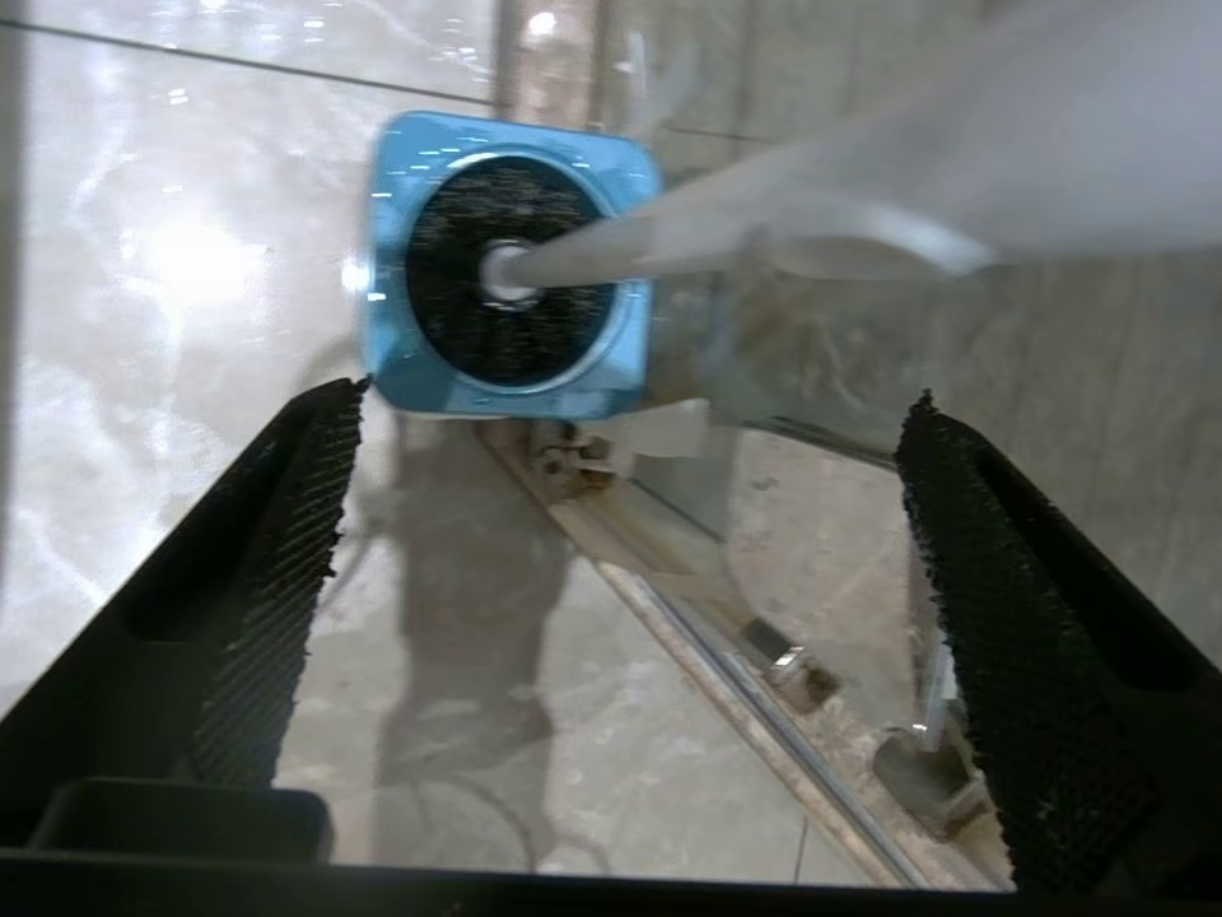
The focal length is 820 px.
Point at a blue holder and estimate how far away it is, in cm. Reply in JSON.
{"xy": [396, 344], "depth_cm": 27.3}
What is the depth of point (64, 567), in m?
0.420
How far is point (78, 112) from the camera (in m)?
0.385
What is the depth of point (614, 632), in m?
0.507
